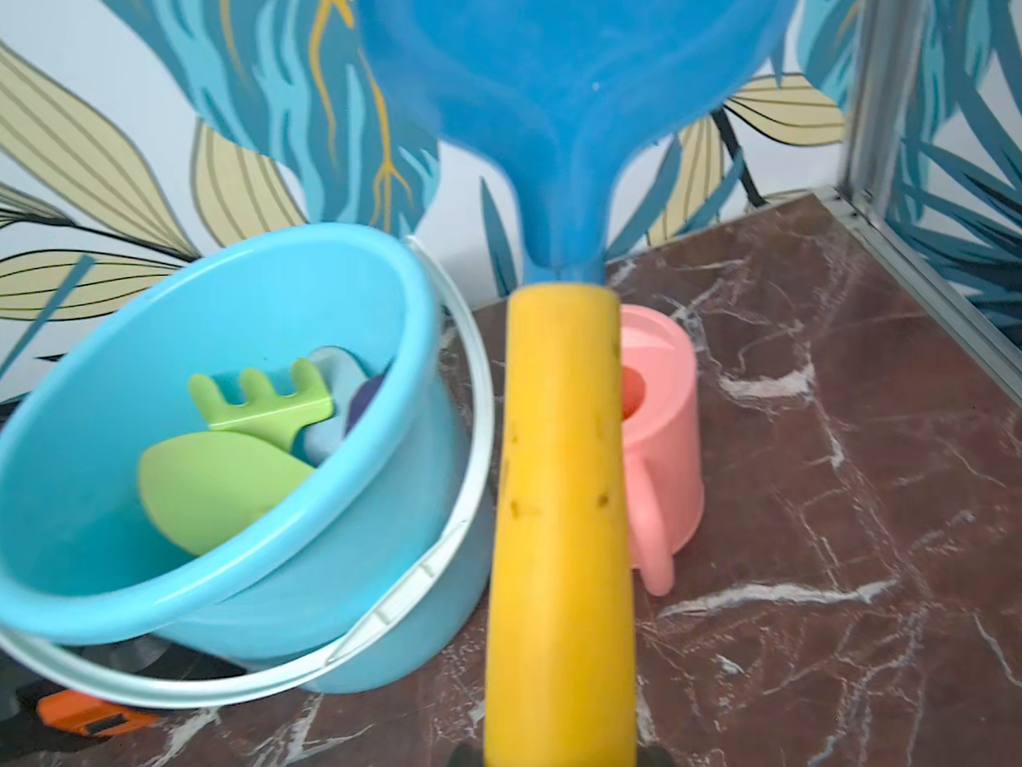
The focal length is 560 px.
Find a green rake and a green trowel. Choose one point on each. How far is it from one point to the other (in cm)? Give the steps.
Green rake: at (267, 403), depth: about 34.3 cm
Green trowel: at (217, 485), depth: about 31.4 cm
Gap across the image: about 4.8 cm
Depth gap = 34.3 - 31.4 = 2.9 cm
Straight-line distance = sqrt(gap across the image^2 + depth gap^2) = sqrt(4.8^2 + 2.9^2) = 5.6 cm
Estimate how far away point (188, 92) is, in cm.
41.0
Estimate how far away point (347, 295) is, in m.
0.324
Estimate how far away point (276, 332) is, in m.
0.346
